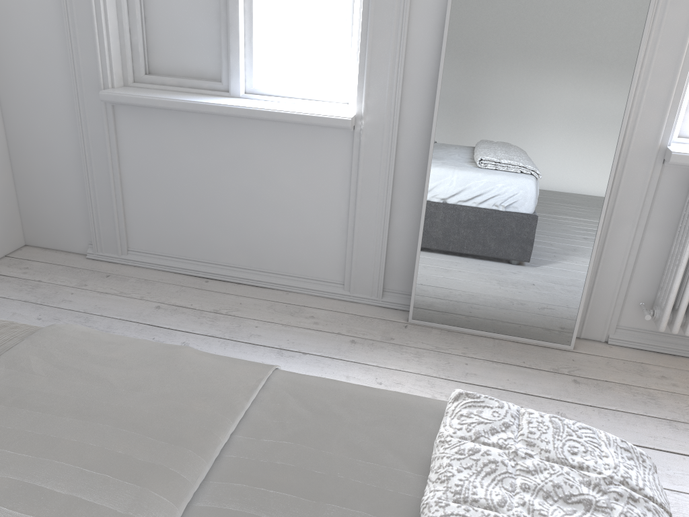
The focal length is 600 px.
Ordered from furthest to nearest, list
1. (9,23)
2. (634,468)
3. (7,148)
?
(7,148)
(9,23)
(634,468)

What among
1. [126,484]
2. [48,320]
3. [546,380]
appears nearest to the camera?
[126,484]

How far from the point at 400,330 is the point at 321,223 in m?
0.57

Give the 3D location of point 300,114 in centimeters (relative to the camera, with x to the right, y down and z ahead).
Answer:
(-17, -55, 232)

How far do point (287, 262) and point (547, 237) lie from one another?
112 cm

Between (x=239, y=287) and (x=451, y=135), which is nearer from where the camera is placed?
(x=451, y=135)

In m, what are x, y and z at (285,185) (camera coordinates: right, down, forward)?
(-0.25, -0.30, 2.55)

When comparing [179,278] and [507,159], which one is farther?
[179,278]

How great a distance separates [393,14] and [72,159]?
1.60 meters

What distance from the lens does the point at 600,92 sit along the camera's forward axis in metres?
2.07

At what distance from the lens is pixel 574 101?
2.10 meters

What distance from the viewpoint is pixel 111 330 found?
92.0 inches

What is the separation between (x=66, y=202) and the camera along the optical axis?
2.85 metres

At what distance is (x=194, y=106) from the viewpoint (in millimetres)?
2407

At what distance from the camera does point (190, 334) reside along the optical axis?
7.68 ft

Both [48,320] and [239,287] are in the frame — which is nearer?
[48,320]

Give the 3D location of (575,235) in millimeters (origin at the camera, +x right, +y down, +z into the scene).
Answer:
(872, -77, 2252)

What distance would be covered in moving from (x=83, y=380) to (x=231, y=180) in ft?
5.18

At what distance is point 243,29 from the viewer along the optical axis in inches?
95.1

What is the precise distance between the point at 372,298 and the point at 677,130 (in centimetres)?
135

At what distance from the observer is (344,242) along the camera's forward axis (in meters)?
2.59

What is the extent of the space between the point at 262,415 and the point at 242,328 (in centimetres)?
131

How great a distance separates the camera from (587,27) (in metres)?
2.02
